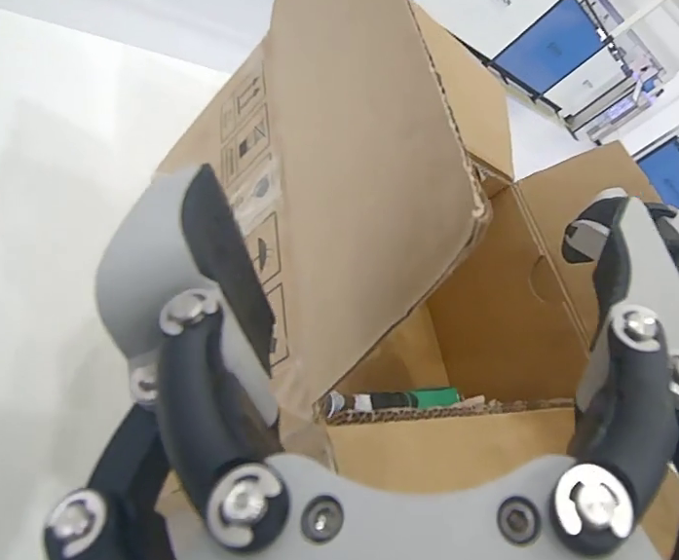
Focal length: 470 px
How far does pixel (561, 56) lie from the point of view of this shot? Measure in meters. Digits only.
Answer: 4.103
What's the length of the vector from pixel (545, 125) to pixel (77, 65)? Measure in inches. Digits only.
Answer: 203.3
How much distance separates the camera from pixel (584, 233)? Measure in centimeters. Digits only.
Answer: 27.9
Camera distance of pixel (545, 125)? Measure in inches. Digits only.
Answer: 183.8
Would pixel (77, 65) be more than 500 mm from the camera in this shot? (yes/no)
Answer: no
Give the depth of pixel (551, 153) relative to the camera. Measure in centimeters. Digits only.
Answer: 432.5
